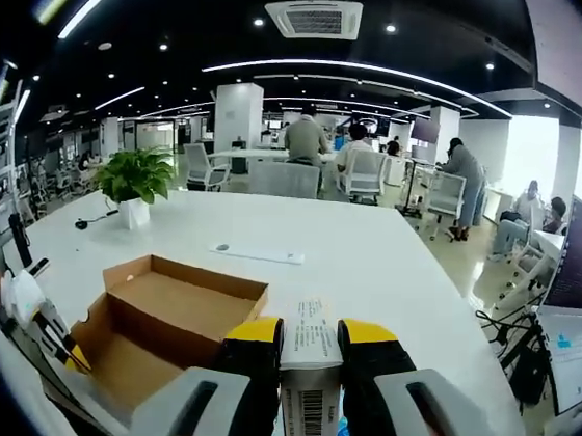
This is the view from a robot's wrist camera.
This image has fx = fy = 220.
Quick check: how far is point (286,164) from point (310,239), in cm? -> Approximately 79.7 cm
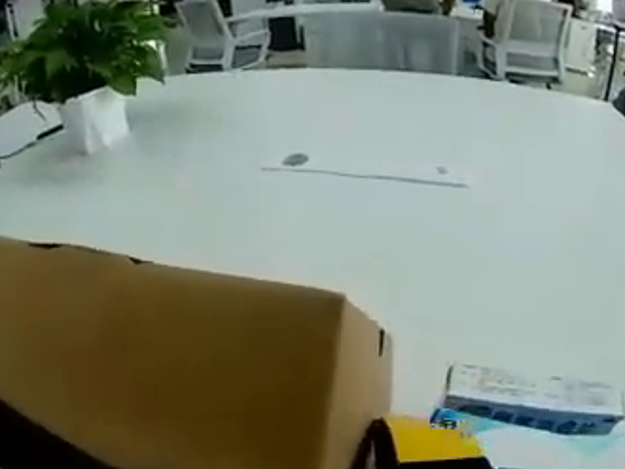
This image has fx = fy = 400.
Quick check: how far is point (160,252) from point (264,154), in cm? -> Approximately 25.6 cm
